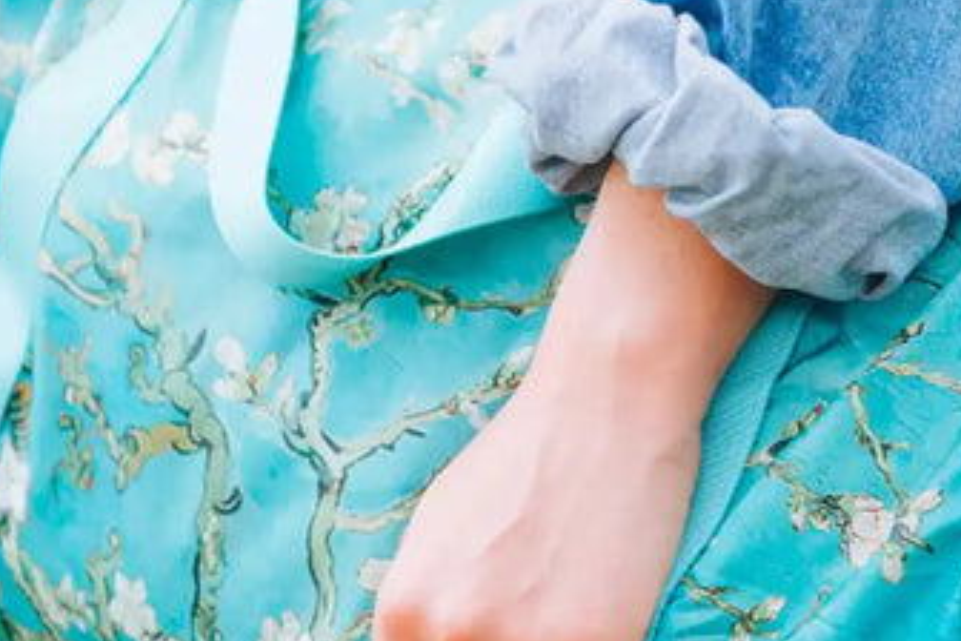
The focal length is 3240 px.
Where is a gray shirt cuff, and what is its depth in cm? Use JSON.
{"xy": [710, 144], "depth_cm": 92.9}
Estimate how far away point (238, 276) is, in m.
1.078
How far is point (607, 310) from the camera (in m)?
0.967
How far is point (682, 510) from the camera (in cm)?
97.9
